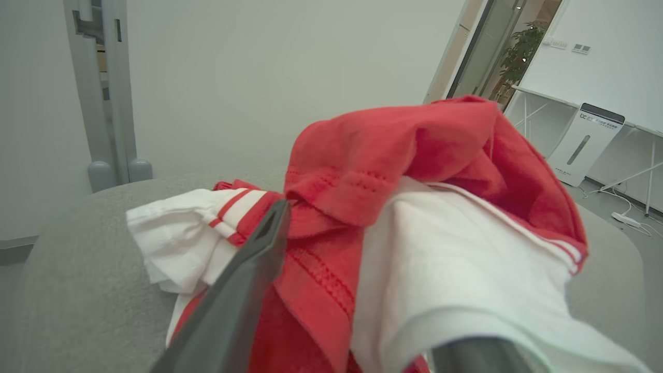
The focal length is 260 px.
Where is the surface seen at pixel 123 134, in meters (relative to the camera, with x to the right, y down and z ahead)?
(-0.407, -0.102, 0.482)

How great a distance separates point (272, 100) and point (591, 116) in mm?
2677

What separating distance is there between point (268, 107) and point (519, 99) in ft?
10.792

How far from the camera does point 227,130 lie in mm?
598

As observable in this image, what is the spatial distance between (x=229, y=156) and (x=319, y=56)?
1.116ft

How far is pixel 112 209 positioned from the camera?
0.239 m

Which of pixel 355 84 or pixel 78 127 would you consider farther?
pixel 355 84

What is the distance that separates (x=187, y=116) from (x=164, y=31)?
16.1cm

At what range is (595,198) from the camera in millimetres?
2045

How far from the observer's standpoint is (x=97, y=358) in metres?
0.141

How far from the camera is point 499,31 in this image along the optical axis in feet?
11.446

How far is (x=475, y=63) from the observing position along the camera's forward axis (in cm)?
354.7

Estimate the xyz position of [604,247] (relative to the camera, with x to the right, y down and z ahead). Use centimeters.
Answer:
(50.1, 11.2, 43.9)

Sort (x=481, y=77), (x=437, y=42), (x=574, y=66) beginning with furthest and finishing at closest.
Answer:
(x=481, y=77) > (x=574, y=66) > (x=437, y=42)

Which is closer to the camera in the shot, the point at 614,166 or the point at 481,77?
the point at 614,166

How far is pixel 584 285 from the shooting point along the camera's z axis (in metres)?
0.314

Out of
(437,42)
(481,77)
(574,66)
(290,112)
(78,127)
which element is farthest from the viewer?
(481,77)

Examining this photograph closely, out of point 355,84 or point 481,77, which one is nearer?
point 355,84

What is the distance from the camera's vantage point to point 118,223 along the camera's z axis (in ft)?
0.737

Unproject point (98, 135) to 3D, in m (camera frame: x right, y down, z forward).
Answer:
(-0.439, -0.095, 0.461)

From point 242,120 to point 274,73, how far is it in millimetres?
136

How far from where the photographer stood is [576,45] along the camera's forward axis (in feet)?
7.583
